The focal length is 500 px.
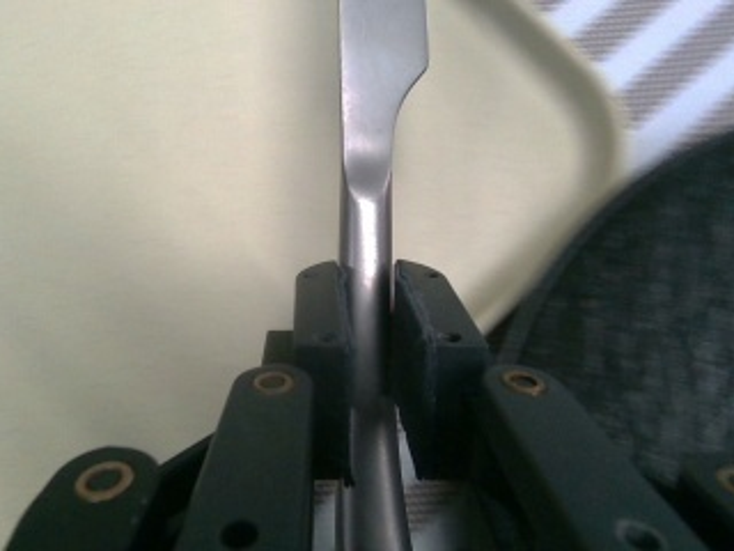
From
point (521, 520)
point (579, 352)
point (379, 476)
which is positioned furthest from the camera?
point (579, 352)

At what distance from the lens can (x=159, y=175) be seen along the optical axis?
14.8cm

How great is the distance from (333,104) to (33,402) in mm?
127

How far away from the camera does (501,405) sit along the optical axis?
2.68 inches

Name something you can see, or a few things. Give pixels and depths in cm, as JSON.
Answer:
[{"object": "metal utensil handle", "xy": [370, 230], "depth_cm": 10.3}]

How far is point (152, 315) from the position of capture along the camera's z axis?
14.3 centimetres

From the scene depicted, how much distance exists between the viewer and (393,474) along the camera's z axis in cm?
8.9

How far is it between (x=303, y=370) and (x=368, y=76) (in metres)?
0.07

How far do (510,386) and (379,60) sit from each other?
0.07 meters

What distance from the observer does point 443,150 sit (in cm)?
15.4

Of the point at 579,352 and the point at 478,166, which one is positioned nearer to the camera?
the point at 579,352

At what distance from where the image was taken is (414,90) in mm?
156

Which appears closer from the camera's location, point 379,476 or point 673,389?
point 379,476

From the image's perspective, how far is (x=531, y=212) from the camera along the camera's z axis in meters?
0.15

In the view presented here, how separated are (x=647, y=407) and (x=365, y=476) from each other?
0.09m

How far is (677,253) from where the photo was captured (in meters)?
0.14

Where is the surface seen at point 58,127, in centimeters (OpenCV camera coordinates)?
(-9.7, -4.7, 14.8)

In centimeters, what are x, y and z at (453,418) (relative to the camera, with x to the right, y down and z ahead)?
(1.3, 2.2, 7.8)
